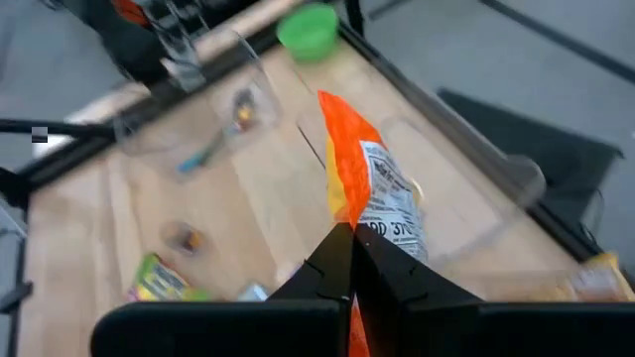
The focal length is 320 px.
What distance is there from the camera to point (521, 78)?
4.810 feet

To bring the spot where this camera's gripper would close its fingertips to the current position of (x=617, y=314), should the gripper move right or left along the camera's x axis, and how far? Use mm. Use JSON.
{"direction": "right", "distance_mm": 22}

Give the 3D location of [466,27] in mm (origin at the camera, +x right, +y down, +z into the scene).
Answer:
(800, -833, 1730)

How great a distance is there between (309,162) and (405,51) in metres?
1.502

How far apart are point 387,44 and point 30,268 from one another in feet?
5.949

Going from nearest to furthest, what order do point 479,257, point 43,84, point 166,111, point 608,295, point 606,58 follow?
1. point 608,295
2. point 479,257
3. point 166,111
4. point 606,58
5. point 43,84

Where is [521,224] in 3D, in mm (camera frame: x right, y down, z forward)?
(239, 51, 377)

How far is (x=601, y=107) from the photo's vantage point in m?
1.290

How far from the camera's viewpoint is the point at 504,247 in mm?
371

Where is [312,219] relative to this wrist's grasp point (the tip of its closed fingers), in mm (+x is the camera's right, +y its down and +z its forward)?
(-21, 37, 352)

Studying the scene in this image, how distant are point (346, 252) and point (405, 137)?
432 mm

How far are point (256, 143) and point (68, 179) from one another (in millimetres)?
424

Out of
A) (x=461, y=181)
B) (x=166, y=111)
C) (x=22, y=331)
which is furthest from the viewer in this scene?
(x=166, y=111)

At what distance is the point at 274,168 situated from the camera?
0.526 metres

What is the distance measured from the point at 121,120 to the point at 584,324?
77.9cm

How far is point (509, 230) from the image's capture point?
0.378 metres

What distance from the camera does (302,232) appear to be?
1.493 feet

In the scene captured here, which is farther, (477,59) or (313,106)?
(477,59)

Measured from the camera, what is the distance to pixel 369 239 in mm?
90

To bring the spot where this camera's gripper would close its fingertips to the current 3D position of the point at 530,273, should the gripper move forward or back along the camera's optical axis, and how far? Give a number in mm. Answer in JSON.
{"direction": "forward", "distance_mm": 242}

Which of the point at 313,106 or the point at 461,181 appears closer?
the point at 461,181

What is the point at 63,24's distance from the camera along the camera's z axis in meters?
3.073

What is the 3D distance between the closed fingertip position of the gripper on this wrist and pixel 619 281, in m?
0.248

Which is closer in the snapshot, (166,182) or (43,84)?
(166,182)

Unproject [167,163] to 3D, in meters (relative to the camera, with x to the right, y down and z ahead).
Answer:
(-0.279, -0.033, 0.590)

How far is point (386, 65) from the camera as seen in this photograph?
0.557m

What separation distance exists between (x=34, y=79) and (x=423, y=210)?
3.454m
